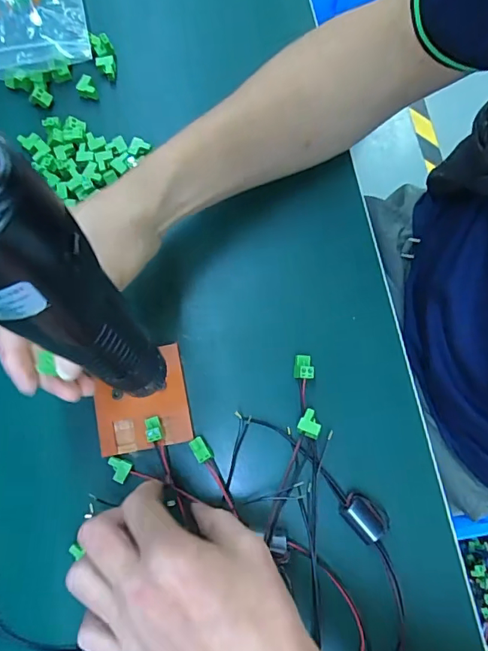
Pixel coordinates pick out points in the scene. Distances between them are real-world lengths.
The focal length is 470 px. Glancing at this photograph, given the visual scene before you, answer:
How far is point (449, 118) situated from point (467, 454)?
0.34 meters

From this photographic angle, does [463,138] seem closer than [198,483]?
No

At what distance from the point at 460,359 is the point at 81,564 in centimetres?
33.7

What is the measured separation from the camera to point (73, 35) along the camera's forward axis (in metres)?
0.41

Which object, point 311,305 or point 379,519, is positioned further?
point 311,305

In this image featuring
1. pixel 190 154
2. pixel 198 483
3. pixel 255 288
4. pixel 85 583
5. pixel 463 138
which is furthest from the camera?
pixel 463 138

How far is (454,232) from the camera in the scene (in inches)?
17.14

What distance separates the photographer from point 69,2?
1.349ft

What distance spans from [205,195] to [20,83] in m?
0.23

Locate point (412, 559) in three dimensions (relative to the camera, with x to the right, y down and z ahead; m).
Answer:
(0.124, 0.174, 0.350)

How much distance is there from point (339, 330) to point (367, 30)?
214mm

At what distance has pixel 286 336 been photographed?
0.38 meters

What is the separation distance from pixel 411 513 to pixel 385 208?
31.1 centimetres

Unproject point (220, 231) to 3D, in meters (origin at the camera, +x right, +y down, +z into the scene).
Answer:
(-0.020, -0.076, 0.380)

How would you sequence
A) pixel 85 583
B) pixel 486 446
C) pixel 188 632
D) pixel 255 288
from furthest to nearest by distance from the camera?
pixel 486 446
pixel 255 288
pixel 85 583
pixel 188 632

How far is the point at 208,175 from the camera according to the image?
1.058 feet

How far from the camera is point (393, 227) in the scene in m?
0.51

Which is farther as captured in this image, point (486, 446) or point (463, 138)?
point (463, 138)

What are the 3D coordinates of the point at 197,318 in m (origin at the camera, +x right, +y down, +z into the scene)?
(-0.039, -0.005, 0.378)

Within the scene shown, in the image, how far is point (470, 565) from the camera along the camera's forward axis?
0.93 metres

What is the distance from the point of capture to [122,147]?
399mm

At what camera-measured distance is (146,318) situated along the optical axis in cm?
36.8

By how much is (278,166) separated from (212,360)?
15.8 centimetres
